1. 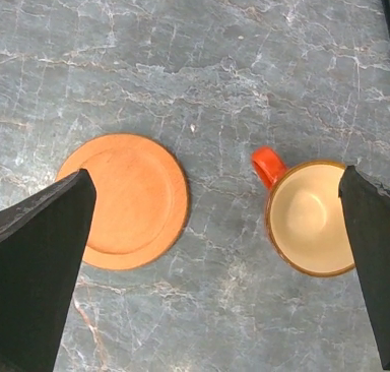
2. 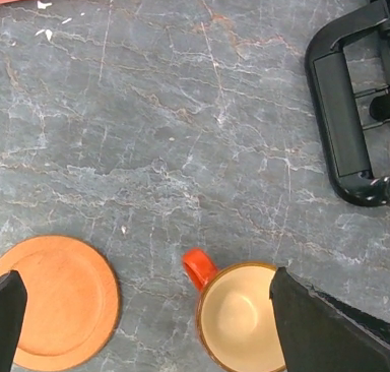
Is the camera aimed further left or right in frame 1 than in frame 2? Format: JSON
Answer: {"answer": "left"}
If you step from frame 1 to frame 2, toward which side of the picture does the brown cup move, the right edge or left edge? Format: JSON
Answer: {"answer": "left edge"}
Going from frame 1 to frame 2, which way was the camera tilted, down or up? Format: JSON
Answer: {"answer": "up"}
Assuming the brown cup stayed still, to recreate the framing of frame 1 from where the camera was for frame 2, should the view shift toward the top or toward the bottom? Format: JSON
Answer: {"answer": "toward the bottom"}
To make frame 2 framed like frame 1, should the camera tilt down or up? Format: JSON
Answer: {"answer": "down"}
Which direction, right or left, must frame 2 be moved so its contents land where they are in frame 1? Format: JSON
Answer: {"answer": "right"}
